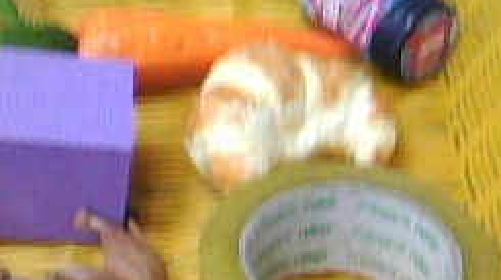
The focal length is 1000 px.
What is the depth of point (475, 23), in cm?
51.7
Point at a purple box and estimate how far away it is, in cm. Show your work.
Pixel: (58, 127)
Edges: (50, 241), (67, 53)
Size in pixels = √((67 - 50)² + (241 - 53)²) = 189 px
True size ≈ 8.2 cm
Depth = focal length × true size / size in pixels = 1000 × 8.2 / 189 = 43.4 cm
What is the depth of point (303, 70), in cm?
46.8
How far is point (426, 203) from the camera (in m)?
0.394
